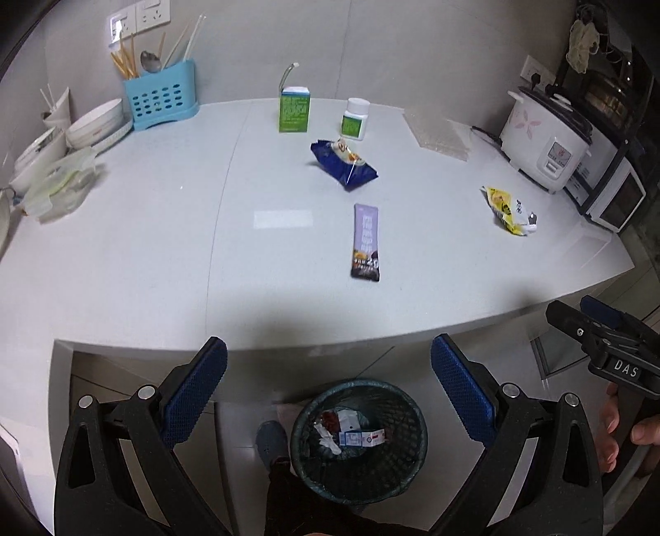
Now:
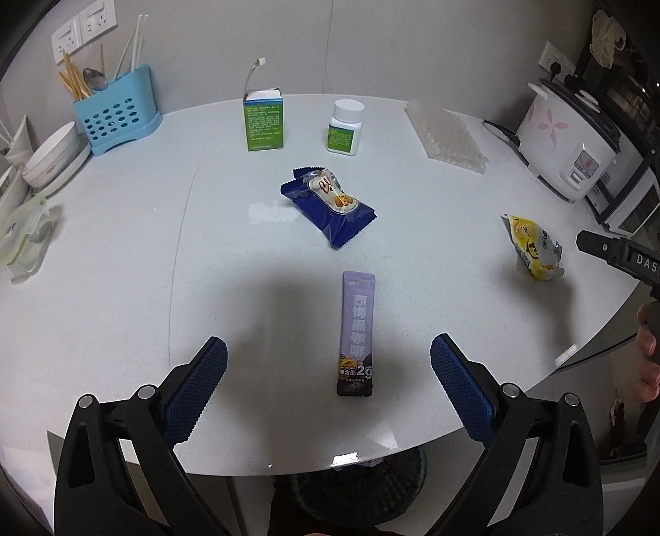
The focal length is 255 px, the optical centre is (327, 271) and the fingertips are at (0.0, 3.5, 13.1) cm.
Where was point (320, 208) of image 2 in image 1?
[337, 163]
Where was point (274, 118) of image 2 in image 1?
[302, 107]
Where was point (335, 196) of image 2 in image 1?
[349, 153]
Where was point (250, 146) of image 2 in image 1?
[281, 129]
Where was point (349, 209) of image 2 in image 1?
[358, 163]
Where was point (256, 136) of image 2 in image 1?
[287, 120]
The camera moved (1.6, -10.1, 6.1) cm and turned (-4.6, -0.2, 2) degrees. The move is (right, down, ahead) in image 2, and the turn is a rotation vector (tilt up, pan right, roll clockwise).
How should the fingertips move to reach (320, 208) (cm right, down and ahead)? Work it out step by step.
Same point in image 1: (337, 163)
Lens distortion: too large to triangulate
Depth ≈ 22.5 cm
Right of the camera = (x - centre x) · depth / focal length = (320 - 327) · 22.5 / 255 = -0.6 cm
Down from the camera = (y - centre y) · depth / focal length = (208 - 271) · 22.5 / 255 = -5.6 cm
Offset = (right, down, depth) - fingertips = (-0.6, -5.6, 22.5) - (0.0, 3.5, 13.1) = (-0.6, -9.1, 9.4) cm
If I closed now, would that point be between the fingertips? no
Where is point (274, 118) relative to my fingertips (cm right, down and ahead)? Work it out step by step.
Same point in image 1: (302, 107)
Lens distortion: too large to triangulate
Depth ≈ 25.6 cm
Right of the camera ≈ -6.3 cm
Down from the camera ≈ -18.1 cm
Offset = (right, down, depth) - fingertips = (-6.3, -18.1, 25.6) - (0.0, 3.5, 13.1) = (-6.3, -21.6, 12.5) cm
If I closed now, would that point be between the fingertips? no
